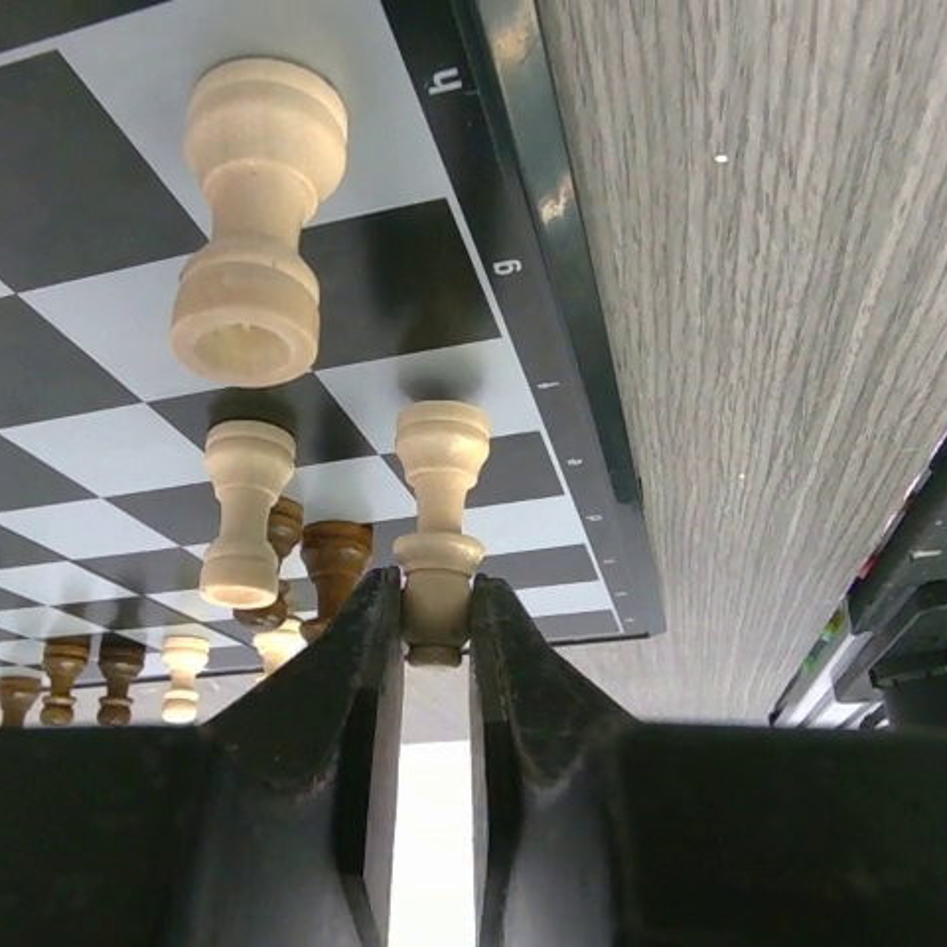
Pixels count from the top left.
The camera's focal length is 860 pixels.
Input: Hey, is the hand aimed at the board located at 4,198 to within about 3.9 cm?
Output: no
Input: How far in the gripper's pointing direction does the board located at 4,198 lie beyond the fingertips, in cm?
Output: 1.1 cm
Input: Is the arm lined up on the tan pawn located at 438,476, give or take 0.8 cm?
Output: no
